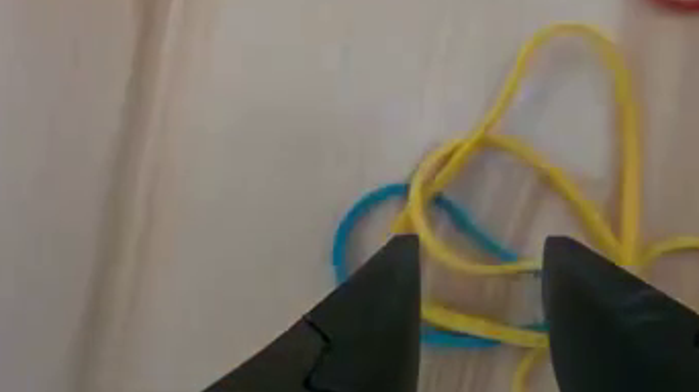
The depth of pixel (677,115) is 142 millimetres.
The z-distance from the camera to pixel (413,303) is 86 millimetres.
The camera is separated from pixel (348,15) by 140 millimetres.
